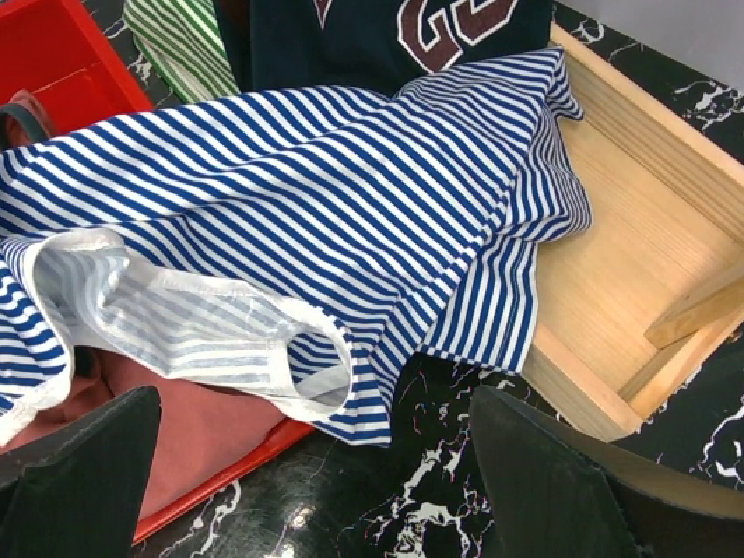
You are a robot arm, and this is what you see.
Lateral avoidance of the striped cloth @ (x=273, y=244): which direction should the gripper move?
right
Is the fabric @ (x=375, y=38) located left or right of the gripper in the camera view?
right
do the fingertips undershoot the striped cloth @ (x=273, y=244) when the gripper goes 20 inches forward? Write 1 for yes and 0 for no.
0
Measured from the fabric @ (x=375, y=38), is the striped cloth @ (x=273, y=244) up or down in the camera frame?
down
